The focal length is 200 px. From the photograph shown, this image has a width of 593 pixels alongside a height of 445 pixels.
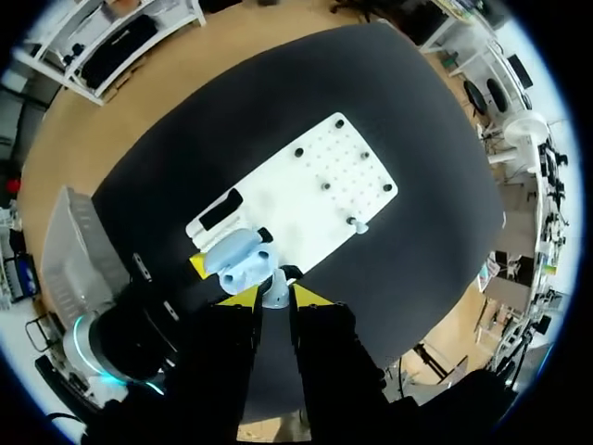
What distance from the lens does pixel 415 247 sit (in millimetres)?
282

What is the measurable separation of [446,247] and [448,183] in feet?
0.417

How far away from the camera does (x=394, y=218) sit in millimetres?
280

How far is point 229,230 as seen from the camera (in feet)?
0.873

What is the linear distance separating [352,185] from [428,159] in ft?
0.590

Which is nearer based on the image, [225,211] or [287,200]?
[225,211]

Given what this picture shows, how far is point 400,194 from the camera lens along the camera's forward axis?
0.279m

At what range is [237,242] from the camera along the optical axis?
133 mm

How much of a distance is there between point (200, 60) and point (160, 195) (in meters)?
0.271

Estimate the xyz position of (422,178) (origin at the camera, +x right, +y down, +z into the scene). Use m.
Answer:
(0.247, -0.068, 0.281)

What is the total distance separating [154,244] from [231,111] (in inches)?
9.69

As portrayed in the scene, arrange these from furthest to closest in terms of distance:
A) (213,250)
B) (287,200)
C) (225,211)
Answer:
(287,200)
(225,211)
(213,250)

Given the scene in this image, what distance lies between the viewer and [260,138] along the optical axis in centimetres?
27.2

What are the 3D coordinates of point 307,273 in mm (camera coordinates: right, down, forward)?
(33, 83, 275)

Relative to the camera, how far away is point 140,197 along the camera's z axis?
0.873 ft

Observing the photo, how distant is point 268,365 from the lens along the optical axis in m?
0.275

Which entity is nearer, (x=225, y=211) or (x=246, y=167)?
(x=225, y=211)

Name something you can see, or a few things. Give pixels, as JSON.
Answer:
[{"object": "small pale earbud", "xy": [276, 289]}]
